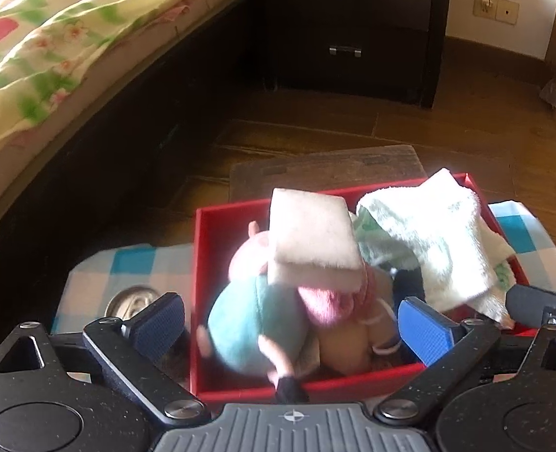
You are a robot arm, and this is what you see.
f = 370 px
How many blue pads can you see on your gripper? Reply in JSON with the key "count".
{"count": 2}
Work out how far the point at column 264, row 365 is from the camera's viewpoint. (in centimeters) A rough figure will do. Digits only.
24
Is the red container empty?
No, it has things in it.
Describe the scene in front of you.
A red container holds soft toys, a pale block lying on top of them, and a crumpled whitish cloth on the right. Your black gripper with blue pads reaches in from the bottom of the view. Behind the container are a brown wooden floor and dark furniture, with a floral fabric at the upper left.
